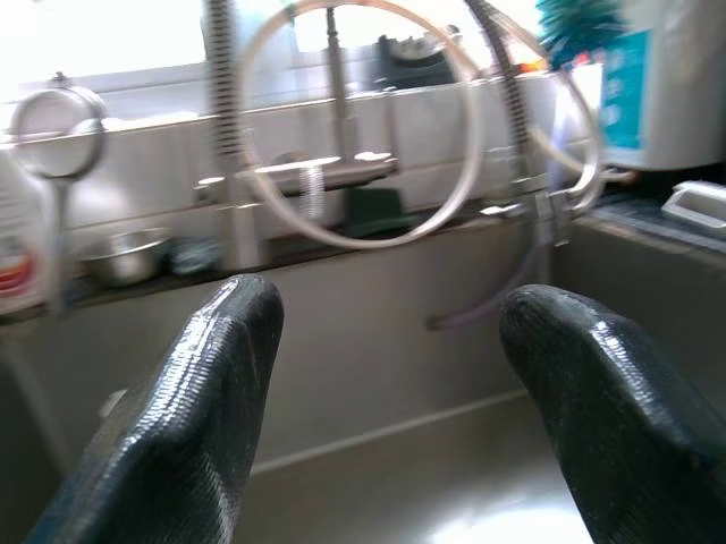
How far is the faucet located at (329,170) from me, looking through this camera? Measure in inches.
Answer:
16.4 in.
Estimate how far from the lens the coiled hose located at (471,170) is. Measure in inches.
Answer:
18.2 in.
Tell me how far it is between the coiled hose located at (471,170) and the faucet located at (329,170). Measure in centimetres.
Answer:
14.8 cm.
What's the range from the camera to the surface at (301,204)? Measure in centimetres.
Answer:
39.6 cm.
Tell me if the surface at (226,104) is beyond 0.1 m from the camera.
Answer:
Yes.
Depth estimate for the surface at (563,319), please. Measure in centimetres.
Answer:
7.8 cm.
